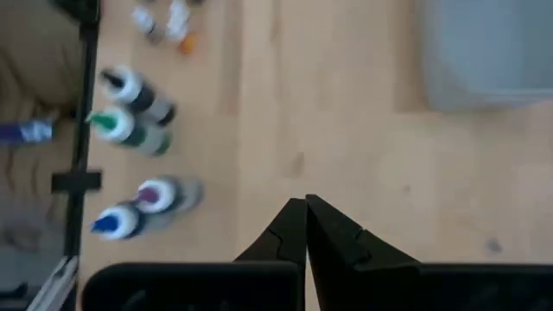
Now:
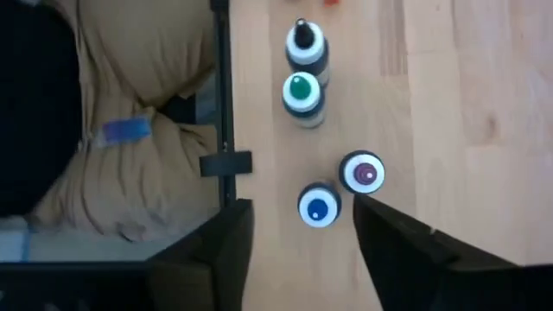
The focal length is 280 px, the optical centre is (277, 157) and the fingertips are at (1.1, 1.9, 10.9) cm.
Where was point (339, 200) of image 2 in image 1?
[142, 215]
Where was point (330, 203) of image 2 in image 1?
[123, 219]
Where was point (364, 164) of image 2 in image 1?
[149, 189]
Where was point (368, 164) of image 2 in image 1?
[153, 189]
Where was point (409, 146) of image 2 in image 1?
[236, 174]
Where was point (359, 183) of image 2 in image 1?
[145, 204]
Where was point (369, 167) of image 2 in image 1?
[153, 191]
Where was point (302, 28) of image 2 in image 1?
[110, 75]
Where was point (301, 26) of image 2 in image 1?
[108, 73]
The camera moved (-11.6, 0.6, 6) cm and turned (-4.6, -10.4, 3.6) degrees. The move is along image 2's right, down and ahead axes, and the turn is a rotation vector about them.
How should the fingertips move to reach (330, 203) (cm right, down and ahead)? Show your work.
In image 1: (123, 219)
Lens distortion: small
With the camera's turn undone = (123, 219) rotated by (4.6, 10.4, -3.6) degrees = (189, 199)
Parallax in x = 189 − 330 = -141 px
Pixels from centre = 189 − 277 = -88 px
Depth = (focal length × move right − pixels from centre × move ahead) / parallax = (280 × (-11.6) − (-88) × 6) / (-141) = (-3248 − (-528)) / (-141) = -2720 / (-141) = 19.3 cm
Right of the camera = (x − centre x) × depth / focal length = (330 − 277) × 19.3 / 280 = 3.7 cm
Down from the camera = (y − centre y) × depth / focal length = (203 − 157) × 19.3 / 280 = 3.2 cm
Offset = (right, down, depth) − fingertips = (3.7, 3.2, 19.3) − (1.1, 1.9, 10.9) = (2.6, 1.3, 8.4) cm
Between the fingers? no
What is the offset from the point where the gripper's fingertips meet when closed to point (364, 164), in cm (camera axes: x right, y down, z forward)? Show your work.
In image 1: (149, 189)
Lens distortion: small
With the camera's turn undone = (149, 189) rotated by (4.6, 10.4, -3.6) degrees = (208, 171)
Parallax in x = 208 − 364 = -156 px
Pixels from centre = 208 − 277 = -69 px
Depth = (focal length × move right − pixels from centre × move ahead) / parallax = (280 × (-11.6) − (-69) × 6) / (-156) = (-3248 − (-414)) / (-156) = -2834 / (-156) = 18.2 cm
Right of the camera = (x − centre x) × depth / focal length = (364 − 277) × 18.2 / 280 = 5.7 cm
Down from the camera = (y − centre y) × depth / focal length = (164 − 157) × 18.2 / 280 = 0.5 cm
Offset = (right, down, depth) − fingertips = (5.7, 0.5, 18.2) − (1.1, 1.9, 10.9) = (4.6, -1.4, 7.3) cm
Between the fingers? no
